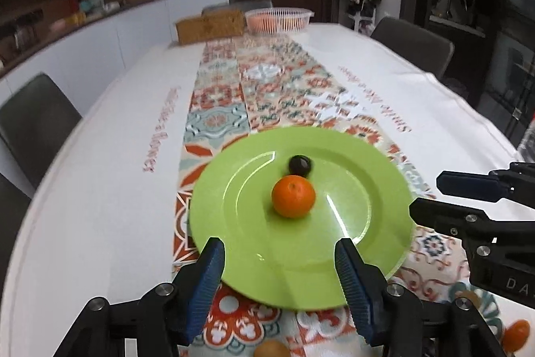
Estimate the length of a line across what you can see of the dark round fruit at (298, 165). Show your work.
Actual size ≈ 2.5 cm
Edge pixels: (288, 163), (312, 168)
Apparent size = √((312 - 288)² + (168 - 163)²) = 25 px
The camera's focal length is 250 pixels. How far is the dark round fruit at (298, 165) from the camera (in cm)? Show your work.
Distance from the camera = focal length · actual size / apparent size = 250 · 2.5 / 25 = 25.0 cm
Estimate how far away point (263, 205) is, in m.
0.239
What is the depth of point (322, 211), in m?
0.233
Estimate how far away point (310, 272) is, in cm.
18.6
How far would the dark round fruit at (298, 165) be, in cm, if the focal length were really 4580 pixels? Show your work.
Distance from the camera = focal length · actual size / apparent size = 4580 · 2.5 / 25 = 458.0 cm
